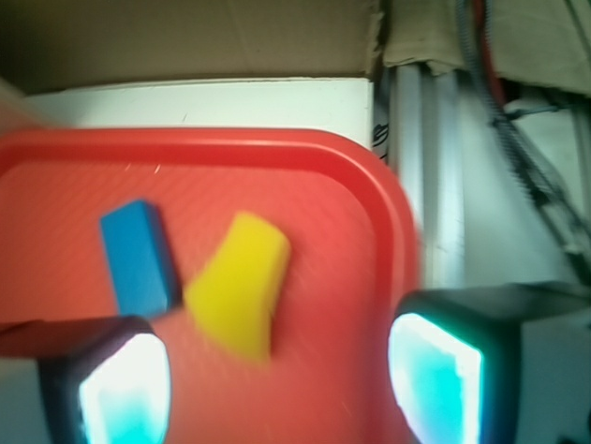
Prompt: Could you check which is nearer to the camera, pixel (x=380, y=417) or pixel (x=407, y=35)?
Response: pixel (x=380, y=417)

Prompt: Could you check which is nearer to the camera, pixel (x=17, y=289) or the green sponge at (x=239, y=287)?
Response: the green sponge at (x=239, y=287)

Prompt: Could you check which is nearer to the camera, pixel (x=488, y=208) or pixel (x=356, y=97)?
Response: pixel (x=488, y=208)

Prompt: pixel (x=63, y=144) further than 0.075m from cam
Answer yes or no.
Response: yes

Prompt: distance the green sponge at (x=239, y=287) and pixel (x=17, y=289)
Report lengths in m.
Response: 0.151m

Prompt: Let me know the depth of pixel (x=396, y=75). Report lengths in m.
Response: 0.181m

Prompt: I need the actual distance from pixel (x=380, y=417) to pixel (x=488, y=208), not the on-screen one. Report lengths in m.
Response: 0.115m

